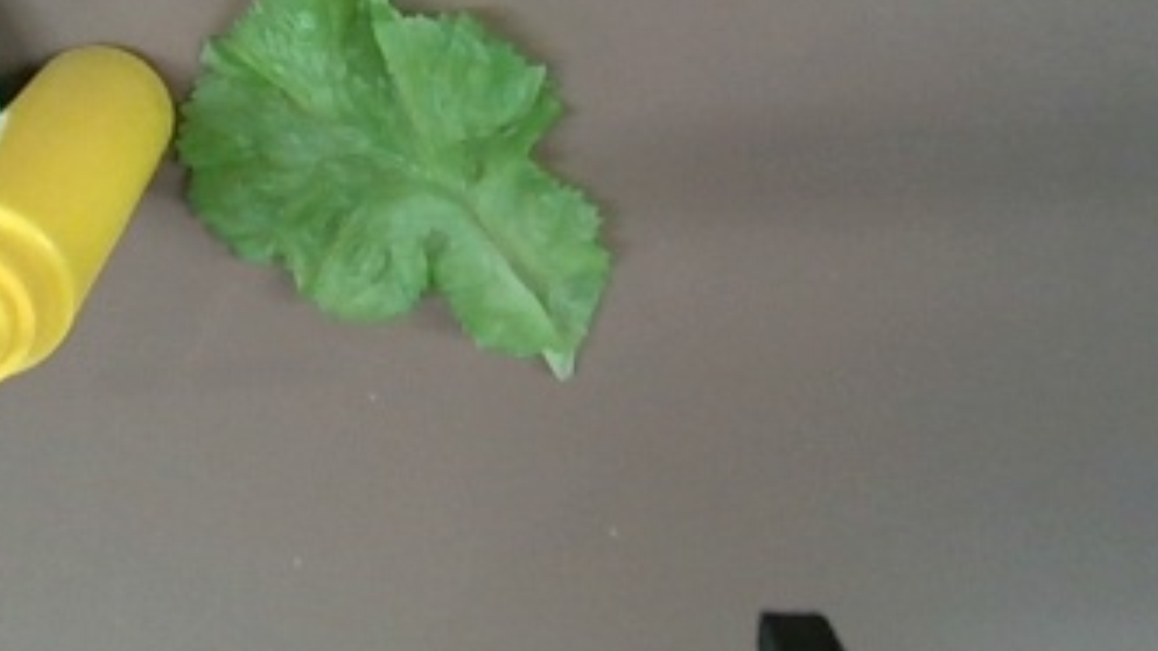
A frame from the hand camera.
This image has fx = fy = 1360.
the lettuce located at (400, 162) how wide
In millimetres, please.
Looks like 107 mm.
